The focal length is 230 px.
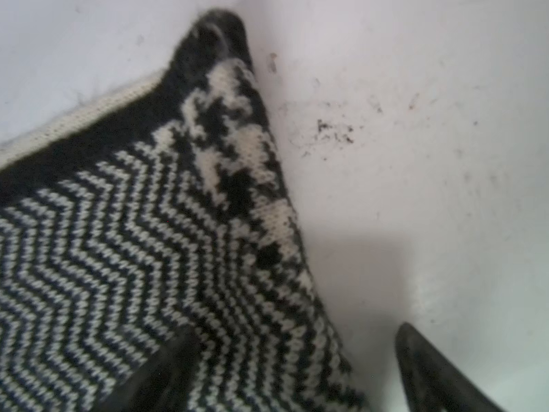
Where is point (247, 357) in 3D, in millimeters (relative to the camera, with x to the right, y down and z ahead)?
(-11, 58, 96)

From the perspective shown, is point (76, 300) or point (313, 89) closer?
point (313, 89)

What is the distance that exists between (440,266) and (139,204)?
132 mm

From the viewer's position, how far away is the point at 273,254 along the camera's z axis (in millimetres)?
82

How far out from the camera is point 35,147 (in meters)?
0.120

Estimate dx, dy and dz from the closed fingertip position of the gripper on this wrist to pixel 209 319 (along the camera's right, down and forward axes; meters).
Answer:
(-0.036, -0.005, 0.007)

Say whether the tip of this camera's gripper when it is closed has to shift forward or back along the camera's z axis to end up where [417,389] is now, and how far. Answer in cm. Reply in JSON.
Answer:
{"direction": "back", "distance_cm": 2.0}

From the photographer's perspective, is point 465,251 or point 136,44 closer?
point 465,251

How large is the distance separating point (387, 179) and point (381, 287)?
0.139ft

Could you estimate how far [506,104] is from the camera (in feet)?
0.269

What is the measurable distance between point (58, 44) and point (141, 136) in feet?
0.206

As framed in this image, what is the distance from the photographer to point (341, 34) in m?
0.093

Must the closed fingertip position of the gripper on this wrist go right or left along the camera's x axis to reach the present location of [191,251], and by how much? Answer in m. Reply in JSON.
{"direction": "left", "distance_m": 0.044}

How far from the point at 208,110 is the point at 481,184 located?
0.355ft

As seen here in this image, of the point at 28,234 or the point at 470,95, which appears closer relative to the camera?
the point at 470,95

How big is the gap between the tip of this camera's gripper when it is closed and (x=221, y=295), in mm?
34

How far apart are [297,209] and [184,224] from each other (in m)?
0.050

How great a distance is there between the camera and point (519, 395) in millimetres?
85

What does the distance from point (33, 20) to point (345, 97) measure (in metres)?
0.154

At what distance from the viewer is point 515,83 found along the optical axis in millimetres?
81

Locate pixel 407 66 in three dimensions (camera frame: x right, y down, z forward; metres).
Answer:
(0.054, -0.052, 0.089)

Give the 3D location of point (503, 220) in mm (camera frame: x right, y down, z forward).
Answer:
(90, 5, 84)

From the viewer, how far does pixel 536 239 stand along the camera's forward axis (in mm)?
82

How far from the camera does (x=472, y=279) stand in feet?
0.285

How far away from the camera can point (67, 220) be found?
116mm
